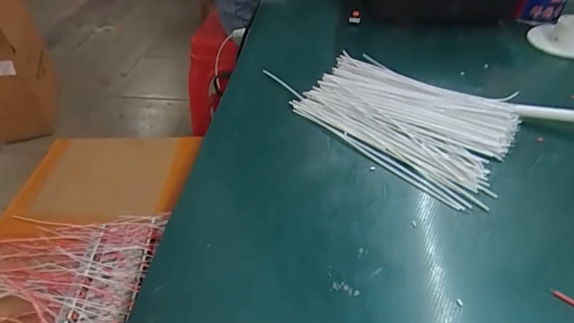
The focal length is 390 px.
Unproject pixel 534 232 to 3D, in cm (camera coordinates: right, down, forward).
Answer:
(14.1, 4.0, 22.0)

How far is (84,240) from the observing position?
1.941ft

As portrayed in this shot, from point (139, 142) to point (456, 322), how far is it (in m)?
0.676

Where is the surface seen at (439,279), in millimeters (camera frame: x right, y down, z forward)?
(76, 59, 193)

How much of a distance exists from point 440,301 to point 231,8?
1.015 m

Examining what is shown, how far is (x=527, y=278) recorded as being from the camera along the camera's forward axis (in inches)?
7.81

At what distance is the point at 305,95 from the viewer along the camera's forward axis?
12.38 inches

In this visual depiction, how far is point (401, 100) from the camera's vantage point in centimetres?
30.2

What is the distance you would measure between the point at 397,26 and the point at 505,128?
0.225m

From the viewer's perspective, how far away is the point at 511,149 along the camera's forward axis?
264 millimetres

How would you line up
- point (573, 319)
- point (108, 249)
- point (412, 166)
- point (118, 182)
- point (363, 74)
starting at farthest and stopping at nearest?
1. point (118, 182)
2. point (108, 249)
3. point (363, 74)
4. point (412, 166)
5. point (573, 319)

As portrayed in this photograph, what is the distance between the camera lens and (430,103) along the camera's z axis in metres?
0.294

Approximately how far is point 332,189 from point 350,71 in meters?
0.136

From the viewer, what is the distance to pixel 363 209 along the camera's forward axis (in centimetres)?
22.7

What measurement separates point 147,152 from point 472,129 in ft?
1.941

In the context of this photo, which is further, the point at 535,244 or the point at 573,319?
the point at 535,244

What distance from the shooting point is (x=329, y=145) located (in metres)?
0.272

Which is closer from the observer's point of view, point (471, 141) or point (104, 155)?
point (471, 141)

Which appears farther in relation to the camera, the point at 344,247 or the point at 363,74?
the point at 363,74

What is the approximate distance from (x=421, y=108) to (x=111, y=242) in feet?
1.607

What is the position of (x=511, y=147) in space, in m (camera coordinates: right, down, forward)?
(0.153, -0.009, 0.265)

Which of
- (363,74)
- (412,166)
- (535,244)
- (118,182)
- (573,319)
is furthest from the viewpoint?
(118,182)

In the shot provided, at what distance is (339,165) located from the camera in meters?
0.256
